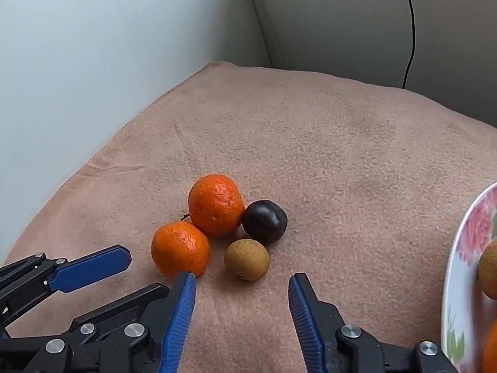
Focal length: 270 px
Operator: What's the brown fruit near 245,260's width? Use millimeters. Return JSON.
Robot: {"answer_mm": 26}
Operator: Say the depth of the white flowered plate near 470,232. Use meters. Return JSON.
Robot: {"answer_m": 0.101}
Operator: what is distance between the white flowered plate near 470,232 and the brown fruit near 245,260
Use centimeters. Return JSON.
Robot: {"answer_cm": 12.4}
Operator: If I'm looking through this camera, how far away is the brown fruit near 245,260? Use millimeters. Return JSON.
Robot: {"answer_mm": 146}
